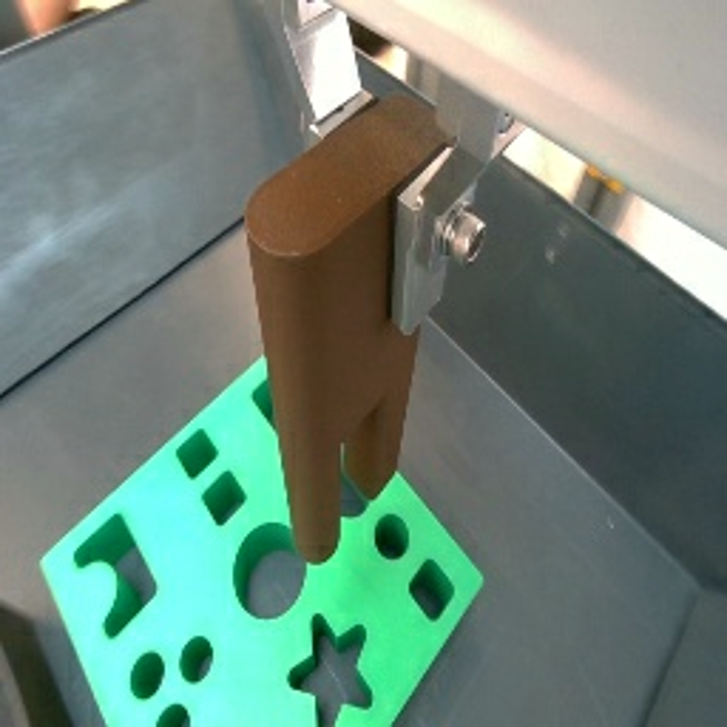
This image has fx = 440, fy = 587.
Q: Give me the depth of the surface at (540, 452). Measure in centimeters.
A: Approximately 42 cm.
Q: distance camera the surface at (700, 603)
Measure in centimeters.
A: Depth: 36 cm.
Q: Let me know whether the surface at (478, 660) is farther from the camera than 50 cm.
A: no
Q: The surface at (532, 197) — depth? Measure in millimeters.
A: Depth: 374 mm.
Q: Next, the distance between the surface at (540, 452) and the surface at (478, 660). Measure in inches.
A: About 6 in apart.
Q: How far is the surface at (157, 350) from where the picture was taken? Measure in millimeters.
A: It's about 463 mm away.
